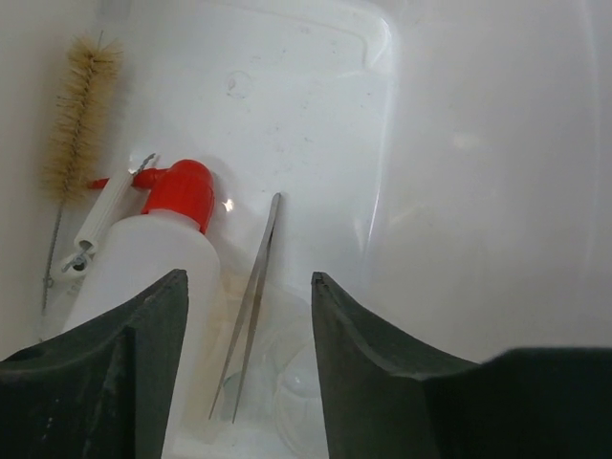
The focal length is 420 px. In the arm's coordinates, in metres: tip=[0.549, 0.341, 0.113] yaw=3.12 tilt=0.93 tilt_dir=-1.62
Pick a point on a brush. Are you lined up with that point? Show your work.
Brush: at (94, 61)
Spot straight below the gripper: (248, 269)
Error right in the image ≈ -0.082 m
Error up in the image ≈ 0.110 m
Image right, in the arm's axes = (cos(yaw), sin(yaw)) = (cos(3.12), sin(3.12)) = (-1.000, 0.022)
Image up, in the arm's axes = (-sin(yaw), cos(yaw)) = (-0.022, -1.000)
Move = error right × image right + error up × image up = -0.082 × (-1.000, 0.022) + 0.110 × (-0.022, -1.000) = (0.080, -0.112) m
Target = tip + move = (0.549, 0.341) + (0.080, -0.112) = (0.629, 0.229) m
Distance to move = √(0.080² + (-0.112)²) = 0.138 m
Lined up (within 0.02 m)? 0.138 ≥ 0.02, so no
